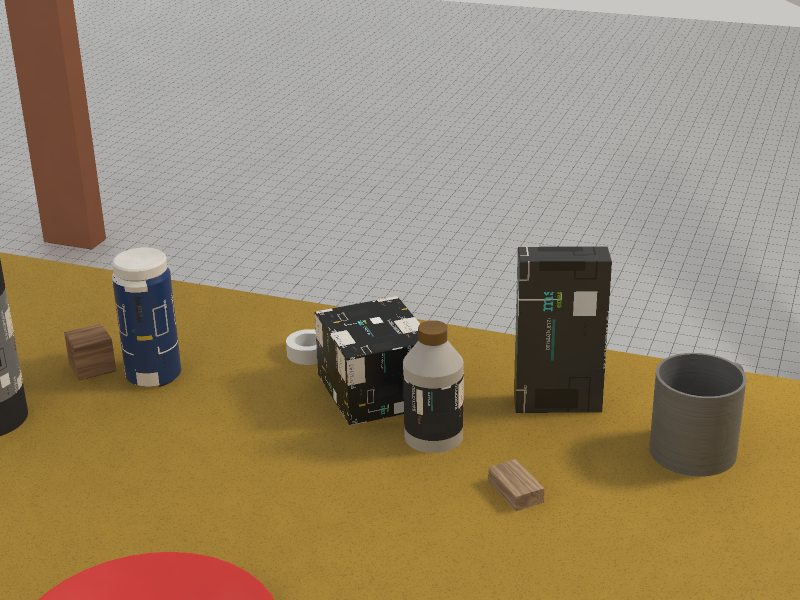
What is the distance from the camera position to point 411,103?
4.61 meters

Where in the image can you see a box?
[561, 328]

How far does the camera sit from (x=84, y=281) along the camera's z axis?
1681 mm

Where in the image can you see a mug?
(693, 420)

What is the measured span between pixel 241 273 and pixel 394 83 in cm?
167.0

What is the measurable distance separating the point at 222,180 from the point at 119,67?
1.35 meters

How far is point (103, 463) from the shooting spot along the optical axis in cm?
130.5

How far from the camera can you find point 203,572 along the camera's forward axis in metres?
1.12

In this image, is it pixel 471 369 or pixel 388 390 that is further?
pixel 471 369

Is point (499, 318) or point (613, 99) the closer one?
point (499, 318)

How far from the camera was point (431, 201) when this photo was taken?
379.5 cm

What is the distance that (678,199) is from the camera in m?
3.77

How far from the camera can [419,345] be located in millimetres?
1279

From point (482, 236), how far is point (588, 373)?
2.23m

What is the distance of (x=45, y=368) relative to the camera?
147.9 centimetres

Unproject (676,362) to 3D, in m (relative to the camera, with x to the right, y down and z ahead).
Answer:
(0.284, 0.064, 1.299)

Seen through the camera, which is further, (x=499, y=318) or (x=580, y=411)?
(x=499, y=318)

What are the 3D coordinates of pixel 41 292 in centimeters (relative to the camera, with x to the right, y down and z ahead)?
(-46.9, -1.0, 165.5)

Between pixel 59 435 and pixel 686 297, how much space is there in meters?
2.16
